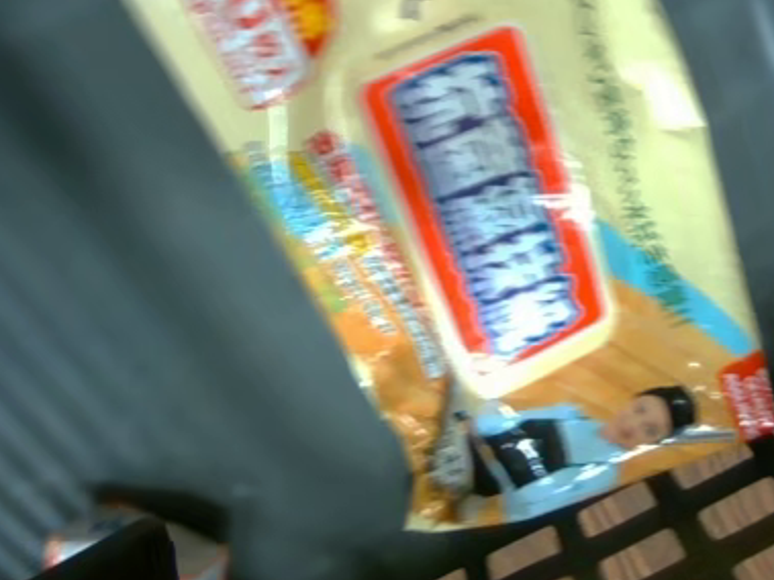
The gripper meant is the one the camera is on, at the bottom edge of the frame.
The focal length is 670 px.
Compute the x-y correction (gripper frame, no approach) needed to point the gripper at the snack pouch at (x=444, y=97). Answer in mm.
left: 8mm / up: 50mm
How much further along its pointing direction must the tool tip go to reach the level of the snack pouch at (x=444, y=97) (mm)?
~103mm
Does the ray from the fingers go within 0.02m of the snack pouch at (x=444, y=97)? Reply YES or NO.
NO
